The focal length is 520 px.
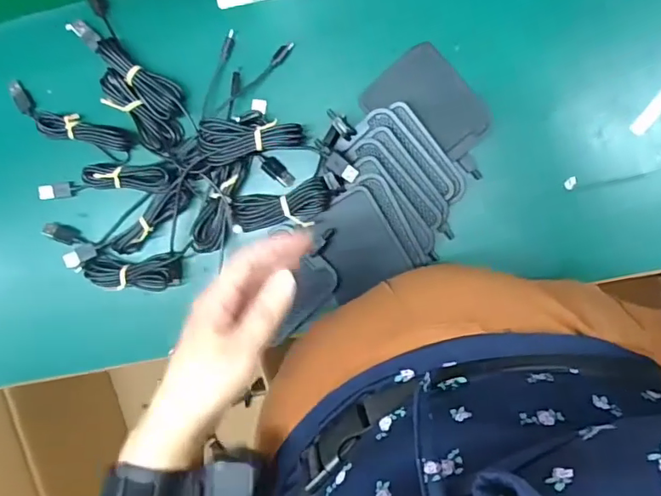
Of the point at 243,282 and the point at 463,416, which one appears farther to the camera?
the point at 243,282

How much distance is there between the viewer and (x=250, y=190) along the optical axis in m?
0.488

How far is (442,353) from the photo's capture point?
30.7 centimetres

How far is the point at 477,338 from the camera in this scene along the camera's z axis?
12.19 inches

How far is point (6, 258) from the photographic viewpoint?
2.461 ft

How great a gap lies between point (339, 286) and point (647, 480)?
1.119 feet

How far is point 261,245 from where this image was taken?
344 millimetres

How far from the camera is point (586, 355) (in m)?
0.293

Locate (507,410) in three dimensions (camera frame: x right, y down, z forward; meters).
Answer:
(0.084, 0.078, 0.252)

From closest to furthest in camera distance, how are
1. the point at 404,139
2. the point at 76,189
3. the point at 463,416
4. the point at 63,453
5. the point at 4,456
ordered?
the point at 463,416
the point at 404,139
the point at 76,189
the point at 4,456
the point at 63,453

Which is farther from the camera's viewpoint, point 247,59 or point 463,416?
point 247,59

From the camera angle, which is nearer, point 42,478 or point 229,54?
point 229,54

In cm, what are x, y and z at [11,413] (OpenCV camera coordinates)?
(-46.9, 24.2, 75.3)

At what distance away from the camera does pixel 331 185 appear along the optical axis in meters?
0.451

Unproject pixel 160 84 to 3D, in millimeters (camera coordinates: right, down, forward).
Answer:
(-155, -148, 468)

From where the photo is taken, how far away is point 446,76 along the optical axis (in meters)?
0.457

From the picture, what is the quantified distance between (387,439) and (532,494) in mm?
113

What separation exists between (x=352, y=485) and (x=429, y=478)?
0.082 metres

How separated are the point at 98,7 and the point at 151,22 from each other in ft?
0.155

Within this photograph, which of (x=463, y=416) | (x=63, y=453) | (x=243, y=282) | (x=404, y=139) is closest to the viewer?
(x=463, y=416)

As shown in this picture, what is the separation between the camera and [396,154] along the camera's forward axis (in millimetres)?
448

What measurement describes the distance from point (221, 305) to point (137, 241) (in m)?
0.192

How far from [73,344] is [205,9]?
0.635 meters
